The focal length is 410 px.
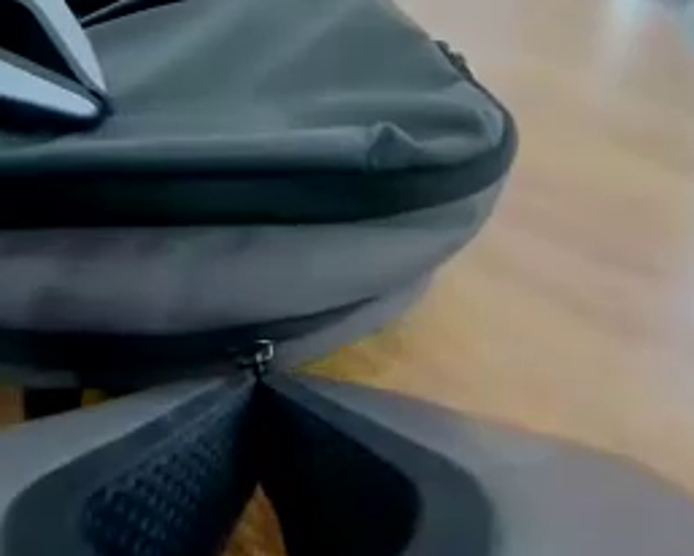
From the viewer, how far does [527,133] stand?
0.28 metres

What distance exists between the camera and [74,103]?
17.0 cm

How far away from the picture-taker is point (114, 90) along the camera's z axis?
0.20 meters

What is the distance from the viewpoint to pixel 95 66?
0.18 metres
